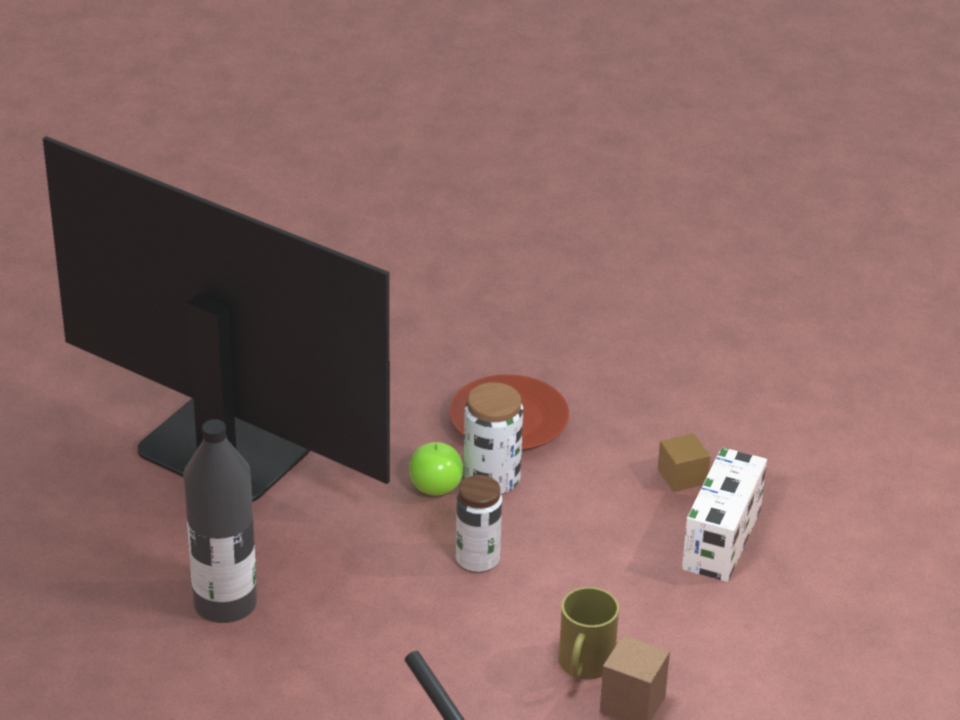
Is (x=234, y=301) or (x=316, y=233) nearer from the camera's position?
(x=234, y=301)

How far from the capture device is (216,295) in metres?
3.25

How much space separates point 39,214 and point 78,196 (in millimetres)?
632

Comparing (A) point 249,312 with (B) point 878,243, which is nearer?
(A) point 249,312

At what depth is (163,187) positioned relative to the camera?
3.19 metres

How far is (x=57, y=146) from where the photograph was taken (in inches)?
128.95

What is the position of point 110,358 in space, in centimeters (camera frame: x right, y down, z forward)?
(-55.6, -0.2, 346.7)

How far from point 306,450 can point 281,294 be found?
1.103ft

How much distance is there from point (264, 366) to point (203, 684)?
0.48 meters

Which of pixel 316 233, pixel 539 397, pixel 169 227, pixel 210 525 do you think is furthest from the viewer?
pixel 316 233

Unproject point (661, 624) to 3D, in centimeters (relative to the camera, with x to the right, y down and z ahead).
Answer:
(24.9, 36.3, 316.3)

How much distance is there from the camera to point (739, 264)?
3842 millimetres

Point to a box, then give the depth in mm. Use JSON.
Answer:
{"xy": [634, 680], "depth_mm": 2967}

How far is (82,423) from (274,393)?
360 mm

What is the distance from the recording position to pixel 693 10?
4521 mm

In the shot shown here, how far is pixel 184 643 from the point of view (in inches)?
122.63

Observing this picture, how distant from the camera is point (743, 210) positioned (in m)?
3.97

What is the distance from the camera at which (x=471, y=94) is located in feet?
13.96

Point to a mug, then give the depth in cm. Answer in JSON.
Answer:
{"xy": [587, 631], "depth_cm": 302.3}
